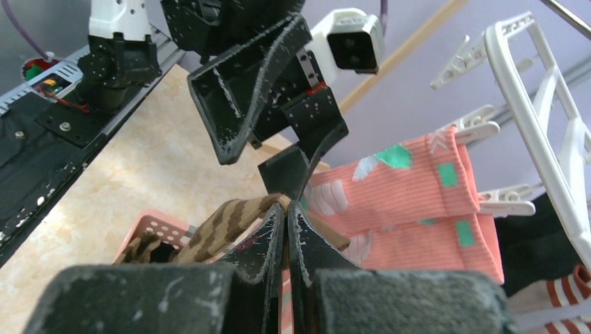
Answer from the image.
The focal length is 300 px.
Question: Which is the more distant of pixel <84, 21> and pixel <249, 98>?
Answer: Pixel <84, 21>

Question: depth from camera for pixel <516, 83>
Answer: Roughly 23.8 cm

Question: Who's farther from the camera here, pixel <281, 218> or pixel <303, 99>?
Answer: Pixel <303, 99>

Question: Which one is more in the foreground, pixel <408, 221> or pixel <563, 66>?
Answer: Pixel <408, 221>

